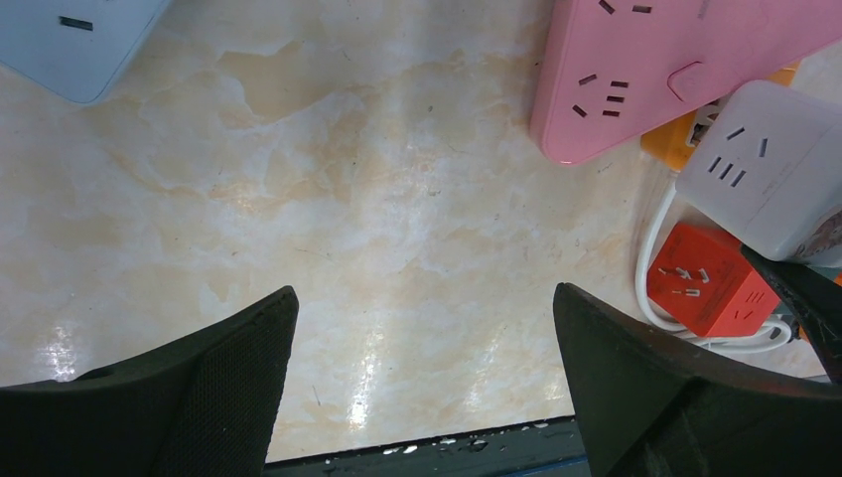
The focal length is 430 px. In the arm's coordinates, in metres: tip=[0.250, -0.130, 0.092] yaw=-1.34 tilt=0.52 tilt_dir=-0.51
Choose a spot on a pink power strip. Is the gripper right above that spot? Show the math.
Pink power strip: at (650, 57)
Spot straight below the gripper: (370, 205)
Gap right in the image ≈ 0.112 m
Gap up in the image ≈ 0.070 m
Image right, in the arm's axes = (cos(yaw), sin(yaw)) = (cos(-1.34), sin(-1.34)) = (0.229, -0.973)
Image up, in the arm's axes = (-sin(yaw), cos(yaw)) = (0.973, 0.229)
Move = gap right * image right + gap up * image up = 0.112 * (0.229, -0.973) + 0.070 * (0.973, 0.229) = (0.094, -0.093) m
Target = tip + move = (0.250, -0.130) + (0.094, -0.093) = (0.344, -0.223) m
Length of the move = sqrt(0.094^2 + (-0.093)^2) = 0.132 m
Lined up (within 0.02 m)? 0.132 >= 0.02, so no
